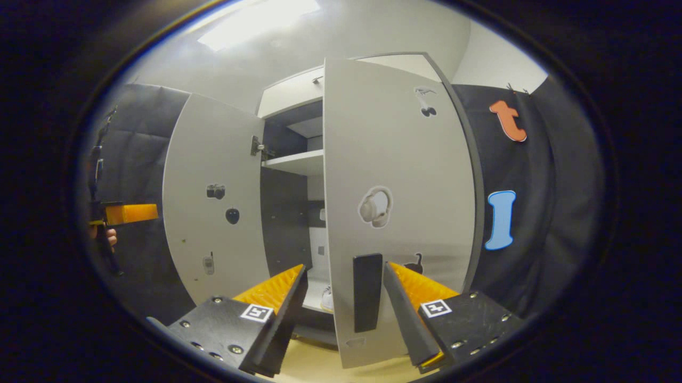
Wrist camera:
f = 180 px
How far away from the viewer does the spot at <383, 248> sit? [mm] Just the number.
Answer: 210
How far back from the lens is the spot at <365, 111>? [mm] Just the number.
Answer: 211
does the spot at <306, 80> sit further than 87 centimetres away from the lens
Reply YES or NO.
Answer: NO
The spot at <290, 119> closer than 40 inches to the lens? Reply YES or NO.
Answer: YES
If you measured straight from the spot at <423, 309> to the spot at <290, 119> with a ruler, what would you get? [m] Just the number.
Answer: 0.550
